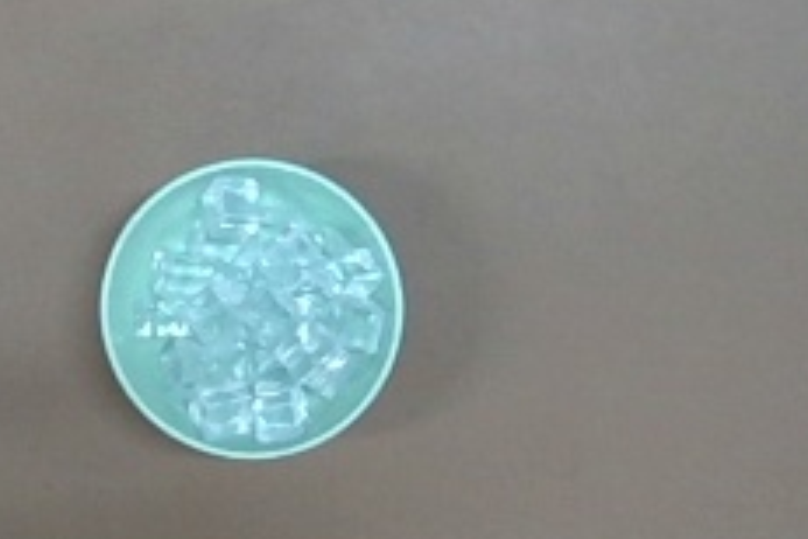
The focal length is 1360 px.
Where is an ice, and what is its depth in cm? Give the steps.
Location: (253, 313)
Opposite edges: (159, 267), (360, 388)
Span in the image = √((360 - 159)² + (388 - 267)²) = 235 px
True span ≈ 10.7 cm
Distance = focal length × true span / span in the image = 1360 × 10.7 / 235 = 61.9 cm
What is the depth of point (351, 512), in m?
0.662
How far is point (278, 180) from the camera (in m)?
0.610
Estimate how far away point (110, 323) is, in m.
0.607
